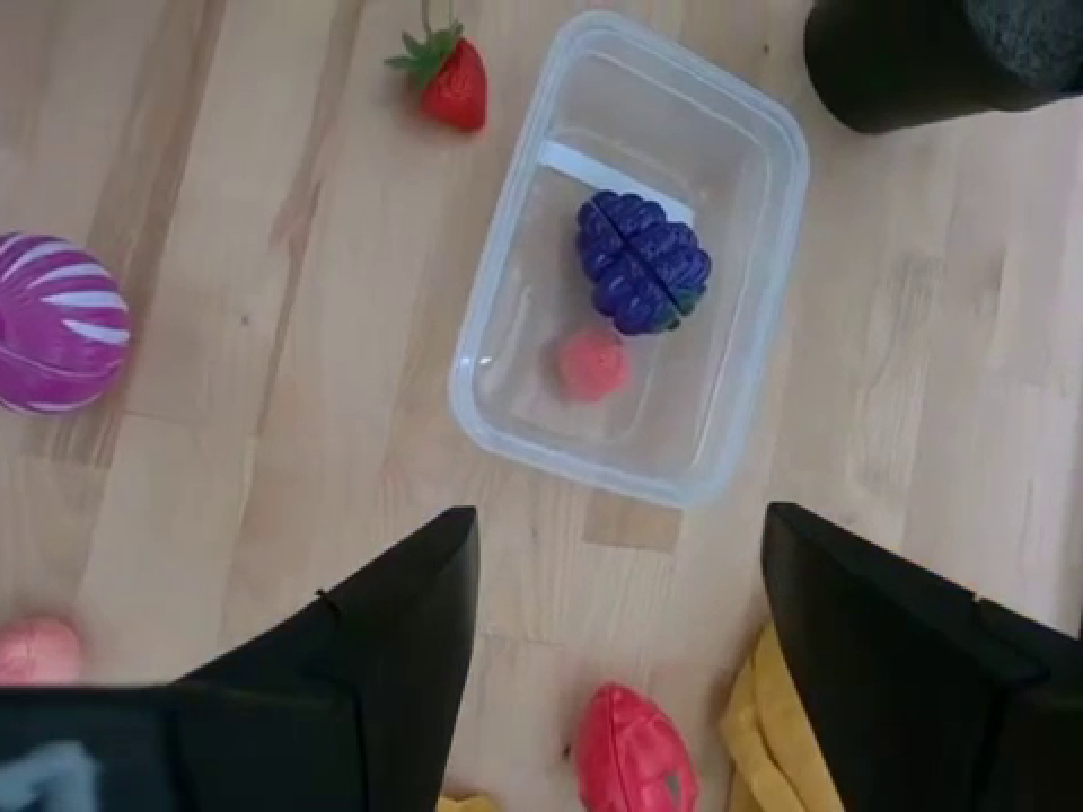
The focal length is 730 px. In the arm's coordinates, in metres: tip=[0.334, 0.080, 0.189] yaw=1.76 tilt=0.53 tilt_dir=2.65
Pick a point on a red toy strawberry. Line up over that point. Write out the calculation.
Red toy strawberry: at (443, 66)
Spot straight below the gripper: (405, 474)
Error right in the picture ≈ 0.008 m
Error up in the picture ≈ 0.157 m
Picture right, in the arm's axes = (cos(yaw), sin(yaw)) = (cos(1.76), sin(1.76)) = (-0.188, 0.982)
Picture up, in the arm's axes = (-sin(yaw), cos(yaw)) = (-0.982, -0.188)
Move = error right · picture right + error up · picture up = 0.008 · (-0.188, 0.982) + 0.157 · (-0.982, -0.188) = (-0.156, -0.022) m
Goal = tip + move = (0.334, 0.080) + (-0.156, -0.022) = (0.178, 0.058) m
Length of the move = √((-0.156)² + (-0.022)²) = 0.158 m
Lined up already (within 0.02 m)? 0.158 ≥ 0.02, so no
